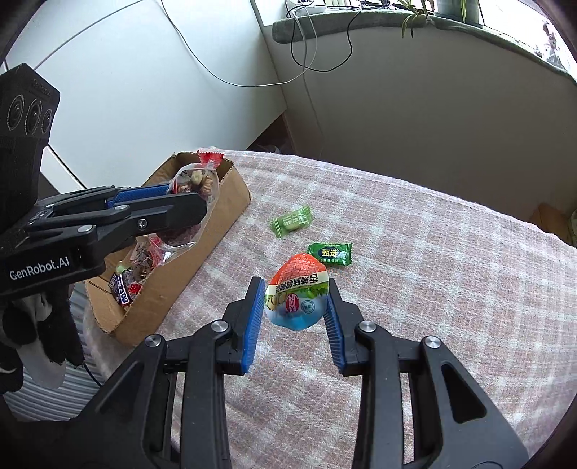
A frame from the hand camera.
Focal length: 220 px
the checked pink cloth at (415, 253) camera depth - 19.8 cm
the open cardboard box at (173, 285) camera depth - 22.2 cm
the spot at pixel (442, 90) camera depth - 36.9 cm
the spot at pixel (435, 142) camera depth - 49.6 cm
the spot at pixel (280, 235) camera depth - 25.2 cm
